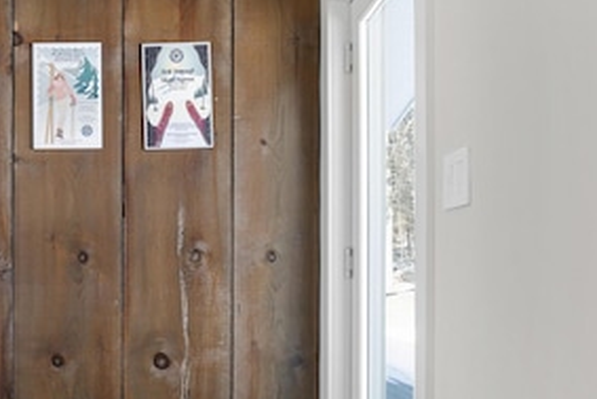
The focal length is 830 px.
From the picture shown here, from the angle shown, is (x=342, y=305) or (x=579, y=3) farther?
(x=342, y=305)

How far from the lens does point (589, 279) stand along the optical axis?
117 centimetres

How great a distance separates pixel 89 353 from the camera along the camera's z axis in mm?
2944

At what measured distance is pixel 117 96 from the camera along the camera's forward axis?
3046 mm

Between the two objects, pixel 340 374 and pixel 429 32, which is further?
pixel 340 374

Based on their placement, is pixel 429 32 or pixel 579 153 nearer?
pixel 579 153

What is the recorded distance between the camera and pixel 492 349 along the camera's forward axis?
146cm

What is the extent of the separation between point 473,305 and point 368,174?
136 cm

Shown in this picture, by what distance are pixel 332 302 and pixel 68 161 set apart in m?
1.08

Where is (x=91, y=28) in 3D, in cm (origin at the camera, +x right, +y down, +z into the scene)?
(-76, -63, 307)

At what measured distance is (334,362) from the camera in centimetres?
291

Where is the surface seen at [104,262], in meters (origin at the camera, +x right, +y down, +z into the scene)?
(-0.71, 0.23, 2.98)

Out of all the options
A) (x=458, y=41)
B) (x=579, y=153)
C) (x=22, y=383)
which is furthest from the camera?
(x=22, y=383)

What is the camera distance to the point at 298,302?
10.1 feet

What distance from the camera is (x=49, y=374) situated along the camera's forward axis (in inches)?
115

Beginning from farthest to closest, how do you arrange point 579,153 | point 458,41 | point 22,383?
point 22,383 → point 458,41 → point 579,153

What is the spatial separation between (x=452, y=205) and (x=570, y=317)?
0.48 m

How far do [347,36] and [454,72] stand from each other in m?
1.44

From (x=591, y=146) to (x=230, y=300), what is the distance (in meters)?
2.01

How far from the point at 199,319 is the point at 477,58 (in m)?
1.72

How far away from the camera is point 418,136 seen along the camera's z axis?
6.14ft

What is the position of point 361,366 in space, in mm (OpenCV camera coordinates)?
(210, 563, 2838)

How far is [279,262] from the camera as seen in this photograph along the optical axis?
3.10 m
